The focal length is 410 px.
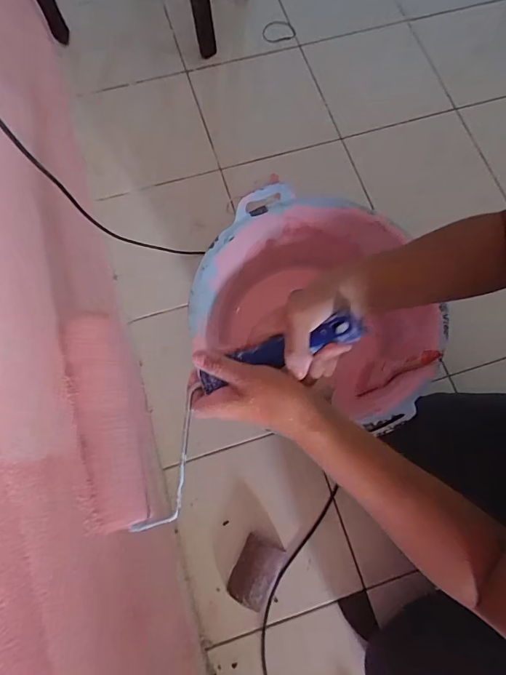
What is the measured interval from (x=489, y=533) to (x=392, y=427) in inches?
8.55

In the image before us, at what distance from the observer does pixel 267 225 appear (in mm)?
743

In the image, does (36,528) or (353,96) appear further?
(353,96)

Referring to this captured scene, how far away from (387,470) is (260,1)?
1.45 meters

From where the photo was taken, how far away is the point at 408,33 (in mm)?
1133

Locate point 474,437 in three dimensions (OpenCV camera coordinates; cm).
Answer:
(30.2, 13.6, 55.5)

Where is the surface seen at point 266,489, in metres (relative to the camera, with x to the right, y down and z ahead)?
(0.025, 0.285, 0.766)

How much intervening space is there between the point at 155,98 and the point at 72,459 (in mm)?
1007

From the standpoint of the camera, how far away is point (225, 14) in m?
1.25

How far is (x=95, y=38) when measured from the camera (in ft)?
3.73

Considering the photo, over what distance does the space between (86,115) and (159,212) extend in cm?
30.6

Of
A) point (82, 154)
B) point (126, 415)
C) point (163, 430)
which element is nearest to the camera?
point (126, 415)

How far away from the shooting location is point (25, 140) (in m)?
0.86

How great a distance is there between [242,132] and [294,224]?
702 millimetres

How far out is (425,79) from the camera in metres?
1.26

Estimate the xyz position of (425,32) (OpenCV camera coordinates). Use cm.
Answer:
(50.4, -89.0, 118.8)

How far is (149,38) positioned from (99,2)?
0.16m

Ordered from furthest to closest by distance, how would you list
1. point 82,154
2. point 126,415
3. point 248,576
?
point 82,154 > point 248,576 > point 126,415

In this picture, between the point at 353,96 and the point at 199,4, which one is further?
the point at 353,96

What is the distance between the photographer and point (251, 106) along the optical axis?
4.027ft

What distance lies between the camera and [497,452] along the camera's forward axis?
0.54m

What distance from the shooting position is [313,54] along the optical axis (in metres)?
1.13

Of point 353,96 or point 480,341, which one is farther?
point 353,96
